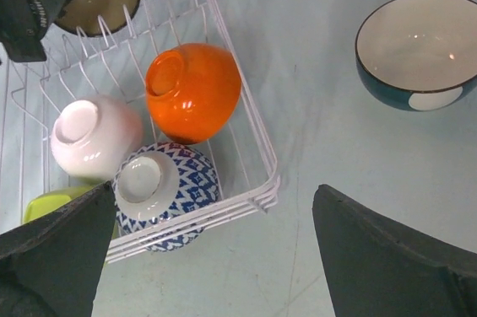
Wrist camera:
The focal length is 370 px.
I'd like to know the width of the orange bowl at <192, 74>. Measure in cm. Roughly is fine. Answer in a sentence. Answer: It measures about 10 cm.
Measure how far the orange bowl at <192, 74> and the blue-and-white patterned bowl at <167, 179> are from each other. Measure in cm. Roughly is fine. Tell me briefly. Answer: Best guess: 11 cm.
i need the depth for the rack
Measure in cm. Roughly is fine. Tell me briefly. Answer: 56 cm or so.
